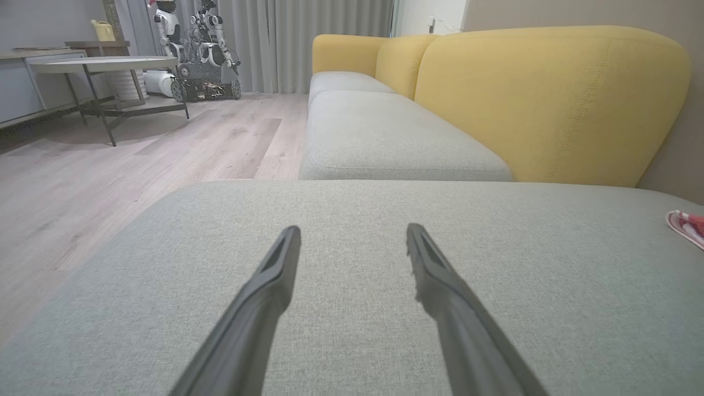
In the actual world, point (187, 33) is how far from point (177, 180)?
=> 2.640 meters.
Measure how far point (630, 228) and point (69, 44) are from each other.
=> 3.399 meters.
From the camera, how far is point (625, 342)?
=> 0.224 meters.
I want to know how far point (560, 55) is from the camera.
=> 0.617 meters.
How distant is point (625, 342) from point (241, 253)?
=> 0.379 meters.
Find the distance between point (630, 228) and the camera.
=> 0.372 meters.
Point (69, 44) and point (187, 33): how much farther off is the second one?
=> 0.896 meters.
